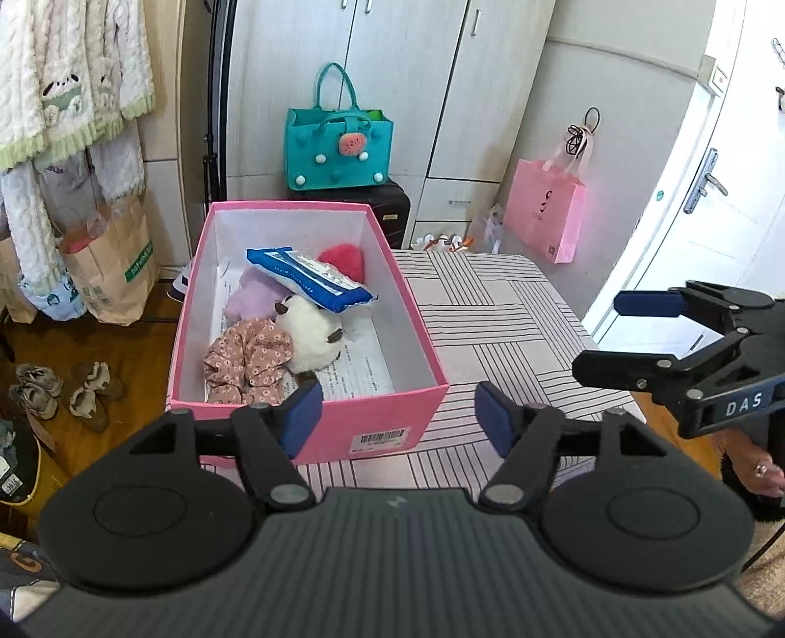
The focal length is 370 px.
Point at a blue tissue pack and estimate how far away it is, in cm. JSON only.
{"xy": [309, 277], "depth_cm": 34.5}
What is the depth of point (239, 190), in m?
1.059
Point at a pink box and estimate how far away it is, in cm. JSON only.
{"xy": [373, 417], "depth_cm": 26.1}
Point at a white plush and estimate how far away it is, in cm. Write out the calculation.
Position in the image: (311, 339)
Edge pixels: (302, 297), (319, 370)
Size in the image = √((319 - 302)² + (370 - 297)²) = 75 px
Physical size ≈ 7.6 cm
Depth = focal length × physical size / size in the image = 370 × 7.6 / 75 = 37.5 cm
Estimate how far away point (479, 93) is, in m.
1.093
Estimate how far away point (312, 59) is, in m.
0.861
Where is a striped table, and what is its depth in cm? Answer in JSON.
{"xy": [500, 314], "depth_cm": 52.7}
